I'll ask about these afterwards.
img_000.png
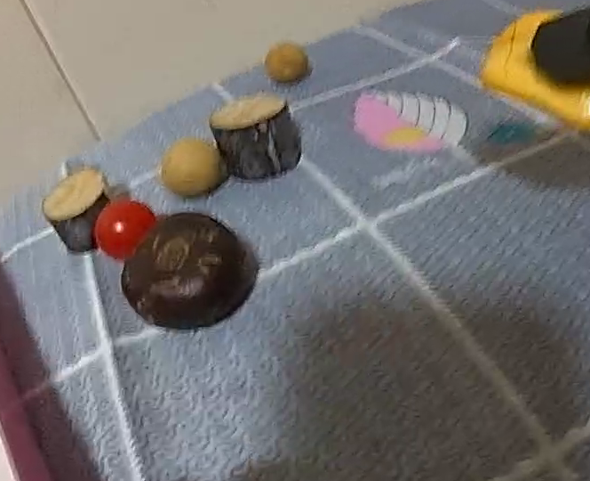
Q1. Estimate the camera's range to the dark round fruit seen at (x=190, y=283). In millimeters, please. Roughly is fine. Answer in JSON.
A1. {"answer_mm": 170}

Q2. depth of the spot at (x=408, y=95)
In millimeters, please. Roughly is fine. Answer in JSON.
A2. {"answer_mm": 273}

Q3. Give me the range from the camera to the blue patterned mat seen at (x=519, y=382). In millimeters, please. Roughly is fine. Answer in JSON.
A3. {"answer_mm": 140}

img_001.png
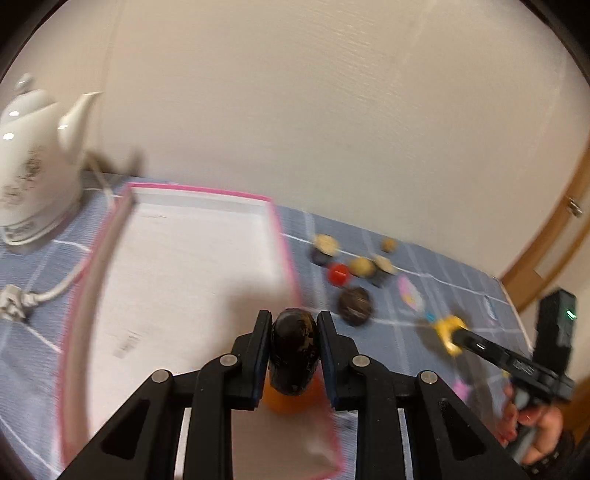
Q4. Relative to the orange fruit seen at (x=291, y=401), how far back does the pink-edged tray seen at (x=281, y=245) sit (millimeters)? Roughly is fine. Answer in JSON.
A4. {"answer_mm": 107}

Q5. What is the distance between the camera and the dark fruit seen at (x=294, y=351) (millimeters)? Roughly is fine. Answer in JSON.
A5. {"answer_mm": 94}

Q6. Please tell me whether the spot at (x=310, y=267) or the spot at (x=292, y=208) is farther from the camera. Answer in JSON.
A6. {"answer": "spot at (x=292, y=208)"}

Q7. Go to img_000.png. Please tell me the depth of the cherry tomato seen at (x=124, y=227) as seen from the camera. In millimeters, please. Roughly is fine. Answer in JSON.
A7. {"answer_mm": 207}

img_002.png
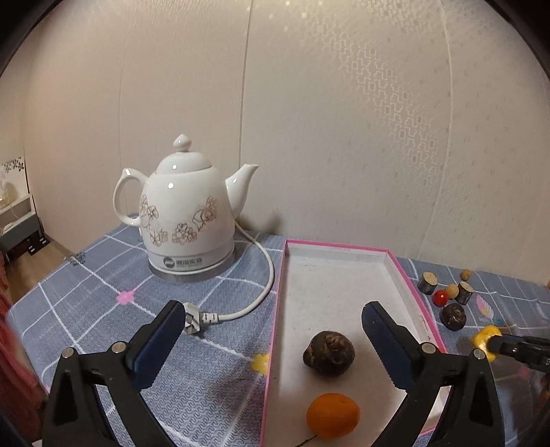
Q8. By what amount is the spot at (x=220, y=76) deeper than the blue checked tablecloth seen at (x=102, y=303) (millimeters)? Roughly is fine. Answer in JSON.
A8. {"answer_mm": 98}

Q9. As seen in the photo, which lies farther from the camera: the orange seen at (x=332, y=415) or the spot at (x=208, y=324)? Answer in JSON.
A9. {"answer": "spot at (x=208, y=324)"}

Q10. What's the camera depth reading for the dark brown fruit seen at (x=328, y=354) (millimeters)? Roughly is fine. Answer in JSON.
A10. {"answer_mm": 168}

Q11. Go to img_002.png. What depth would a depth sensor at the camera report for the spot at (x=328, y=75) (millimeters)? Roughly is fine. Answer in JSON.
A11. {"answer_mm": 276}

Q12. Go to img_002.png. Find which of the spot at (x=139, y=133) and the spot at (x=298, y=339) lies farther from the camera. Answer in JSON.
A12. {"answer": "spot at (x=139, y=133)"}

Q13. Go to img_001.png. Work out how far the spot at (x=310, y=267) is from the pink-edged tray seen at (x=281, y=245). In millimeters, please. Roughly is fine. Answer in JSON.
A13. {"answer_mm": 53}

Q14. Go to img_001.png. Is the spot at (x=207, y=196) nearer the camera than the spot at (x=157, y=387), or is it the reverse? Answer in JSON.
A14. {"answer": "spot at (x=157, y=387)"}

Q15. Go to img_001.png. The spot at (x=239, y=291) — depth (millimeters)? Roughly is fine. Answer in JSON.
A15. {"answer_mm": 210}

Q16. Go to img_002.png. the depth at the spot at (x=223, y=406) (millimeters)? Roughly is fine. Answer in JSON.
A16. {"answer_mm": 137}

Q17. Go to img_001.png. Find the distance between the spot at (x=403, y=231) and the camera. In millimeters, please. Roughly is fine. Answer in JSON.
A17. {"answer_mm": 403}

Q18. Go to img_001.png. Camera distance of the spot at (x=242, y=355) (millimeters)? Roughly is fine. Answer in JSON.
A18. {"answer_mm": 80}

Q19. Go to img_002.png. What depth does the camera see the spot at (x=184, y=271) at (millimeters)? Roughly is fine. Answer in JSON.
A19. {"answer_mm": 278}

